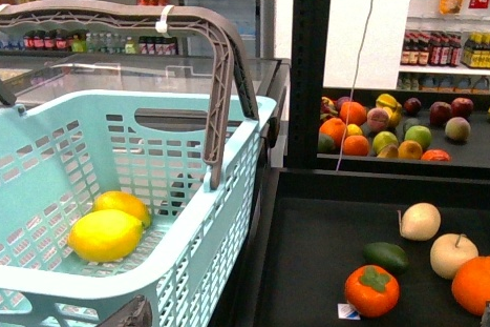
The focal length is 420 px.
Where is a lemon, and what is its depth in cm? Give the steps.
Location: (107, 234)
Edges: (104, 209), (104, 261)
Apparent size = 261 - 209 = 52 px
Actual size ≈ 6.3 cm
Depth = focal length * actual size / apparent size = 420 * 6.3 / 52 = 50.9 cm
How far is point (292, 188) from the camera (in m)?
1.020
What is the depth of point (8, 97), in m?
0.444
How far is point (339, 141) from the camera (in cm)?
127.2
